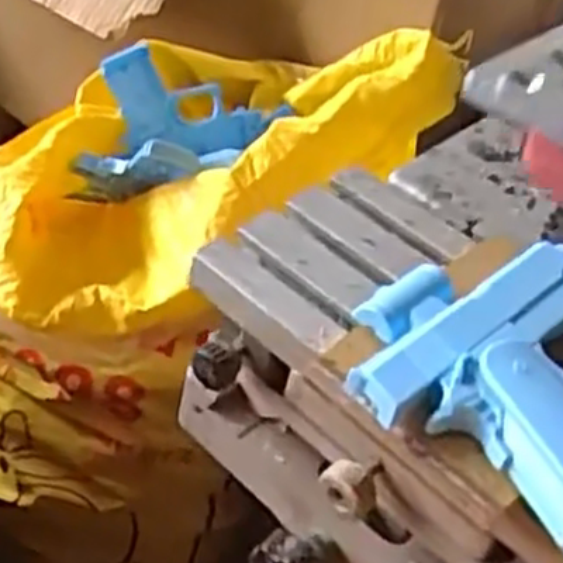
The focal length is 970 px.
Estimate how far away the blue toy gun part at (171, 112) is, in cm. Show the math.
Edges: (101, 62), (261, 135)
Physical size ≈ 15.1 cm
Apparent size = √((261 - 101)² + (135 - 62)²) = 176 px
Depth = focal length × physical size / apparent size = 970 × 15.1 / 176 = 83.2 cm
